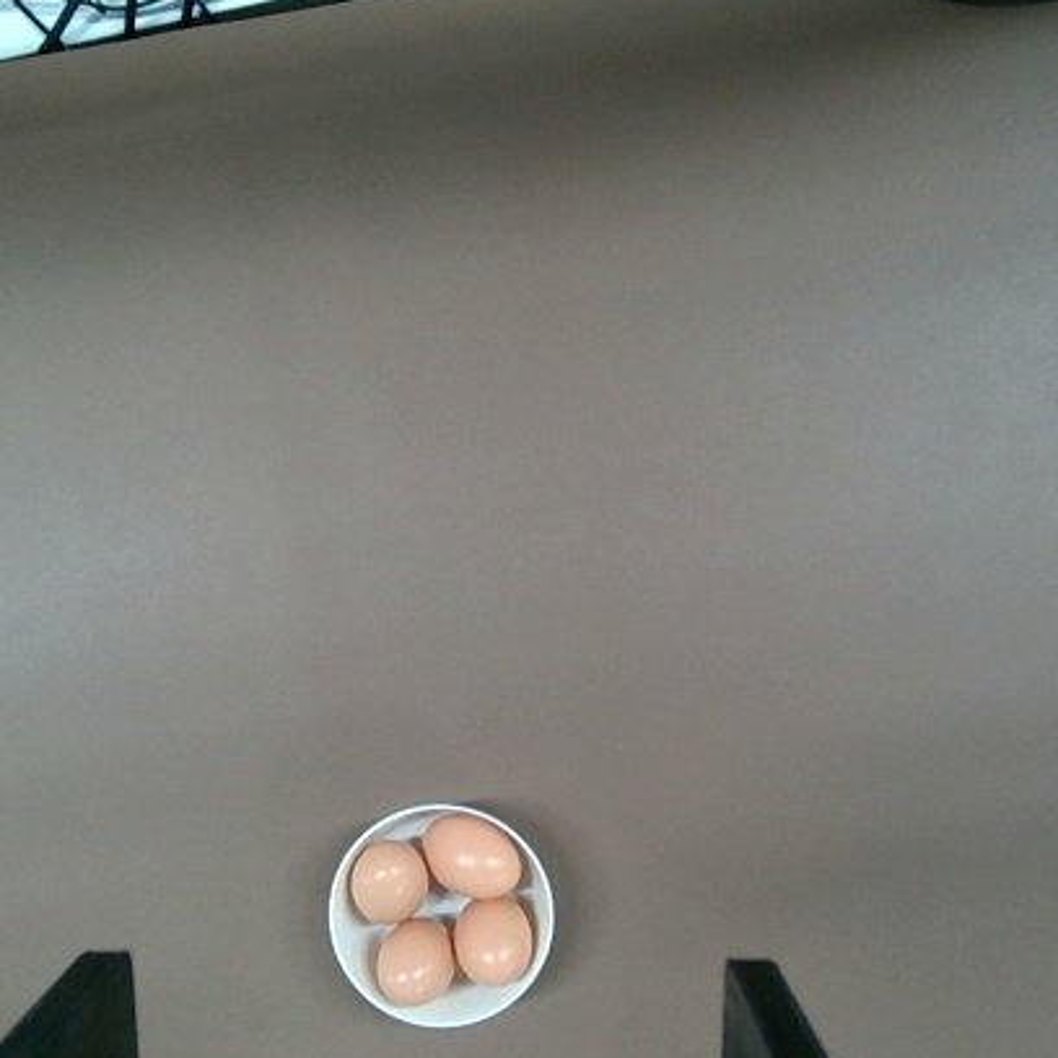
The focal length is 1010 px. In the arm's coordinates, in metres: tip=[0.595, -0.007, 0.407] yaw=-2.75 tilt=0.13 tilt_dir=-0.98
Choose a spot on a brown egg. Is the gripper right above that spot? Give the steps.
Brown egg: pixel (493, 934)
Where the gripper would land: (497, 728)
Error right in the image: about -0.002 m
Error up in the image: about -0.104 m
Image right, in the arm's axes = (cos(yaw), sin(yaw)) = (cos(-2.75), sin(-2.75)) = (-0.924, -0.382)
Image up, in the arm's axes = (-sin(yaw), cos(yaw)) = (0.382, -0.924)
Move = error right * image right + error up * image up = -0.002 * (-0.924, -0.382) + (-0.104) * (0.382, -0.924) = (-0.038, 0.097) m
New position = tip + move = (0.595, -0.007) + (-0.038, 0.097) = (0.557, 0.090) m
Distance to move = sqrt((-0.038)^2 + 0.097^2) = 0.104 m
Lined up (within 0.02 m)? 0.104 >= 0.02, so no
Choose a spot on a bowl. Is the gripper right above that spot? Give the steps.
Bowl: pixel (473, 1002)
Where the gripper would land: (497, 728)
Error right in the image: about -0.013 m
Error up in the image: about -0.143 m
Image right, in the arm's axes = (cos(yaw), sin(yaw)) = (cos(-2.75), sin(-2.75)) = (-0.924, -0.382)
Image up, in the arm's axes = (-sin(yaw), cos(yaw)) = (0.382, -0.924)
Move = error right * image right + error up * image up = -0.013 * (-0.924, -0.382) + (-0.143) * (0.382, -0.924) = (-0.043, 0.137) m
New position = tip + move = (0.595, -0.007) + (-0.043, 0.137) = (0.552, 0.130) m
Distance to move = sqrt((-0.043)^2 + 0.137^2) = 0.144 m
Lined up (within 0.02 m)? 0.144 >= 0.02, so no
